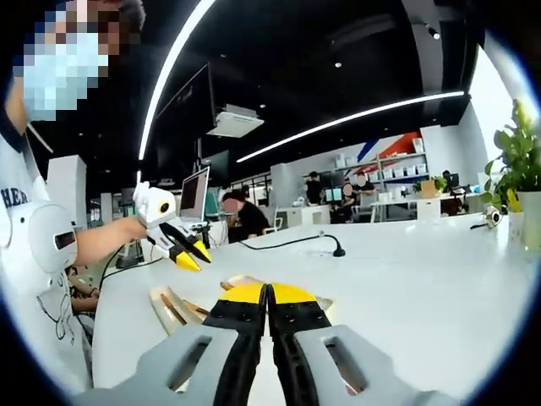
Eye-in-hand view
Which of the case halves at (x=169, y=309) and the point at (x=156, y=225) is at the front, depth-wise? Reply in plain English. The case halves at (x=169, y=309) is closer to the camera.
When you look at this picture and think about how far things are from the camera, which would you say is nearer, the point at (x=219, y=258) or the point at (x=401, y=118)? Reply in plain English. The point at (x=219, y=258), I think.
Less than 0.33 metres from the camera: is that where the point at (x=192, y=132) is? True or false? false
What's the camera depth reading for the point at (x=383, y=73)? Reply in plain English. 2.08 metres or so.
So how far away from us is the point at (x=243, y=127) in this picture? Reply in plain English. Approximately 3.43 metres.
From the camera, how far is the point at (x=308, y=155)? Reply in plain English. Roughly 5.98 metres from the viewpoint.
